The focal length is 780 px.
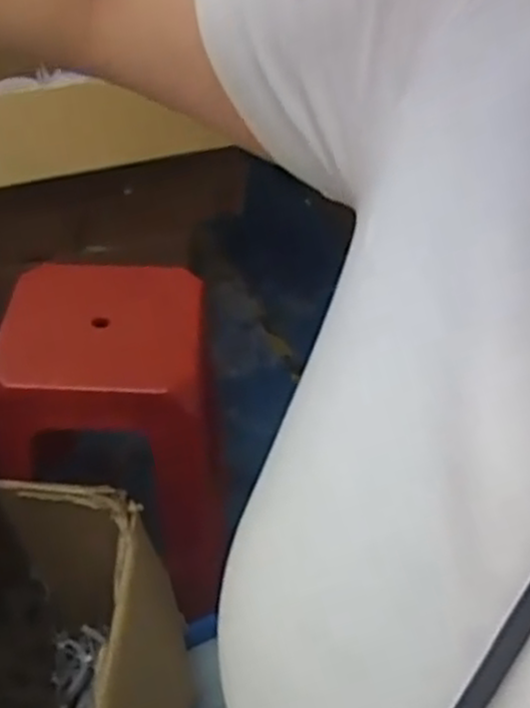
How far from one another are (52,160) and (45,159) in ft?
0.034

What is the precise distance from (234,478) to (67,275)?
0.484 m

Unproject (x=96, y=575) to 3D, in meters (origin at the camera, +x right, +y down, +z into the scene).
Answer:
(-0.207, 0.270, 0.948)

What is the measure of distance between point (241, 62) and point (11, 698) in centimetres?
74.6

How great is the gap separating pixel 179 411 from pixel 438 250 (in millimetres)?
764

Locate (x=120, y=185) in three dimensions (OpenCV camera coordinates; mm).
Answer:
(-247, -287, 1317)

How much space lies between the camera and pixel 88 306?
104.8cm

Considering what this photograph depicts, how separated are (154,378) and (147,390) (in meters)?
0.019

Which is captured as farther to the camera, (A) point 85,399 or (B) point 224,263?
(B) point 224,263

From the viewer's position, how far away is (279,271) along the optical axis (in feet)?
6.368

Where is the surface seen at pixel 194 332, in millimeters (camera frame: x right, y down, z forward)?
(-93, -28, 1020)

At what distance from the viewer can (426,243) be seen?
222 millimetres

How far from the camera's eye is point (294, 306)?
1.949m

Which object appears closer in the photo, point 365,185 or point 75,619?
point 365,185

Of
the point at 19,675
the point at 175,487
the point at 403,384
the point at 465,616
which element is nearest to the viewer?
the point at 465,616

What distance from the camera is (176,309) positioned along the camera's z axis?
1061mm

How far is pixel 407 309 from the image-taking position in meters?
0.220

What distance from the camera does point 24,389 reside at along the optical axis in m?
0.942

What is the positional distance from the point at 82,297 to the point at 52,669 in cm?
47.2

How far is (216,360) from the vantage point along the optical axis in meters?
1.711

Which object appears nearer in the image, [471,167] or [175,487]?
[471,167]

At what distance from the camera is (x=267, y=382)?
1.653 m

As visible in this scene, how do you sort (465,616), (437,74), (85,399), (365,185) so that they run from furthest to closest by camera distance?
(85,399)
(365,185)
(437,74)
(465,616)
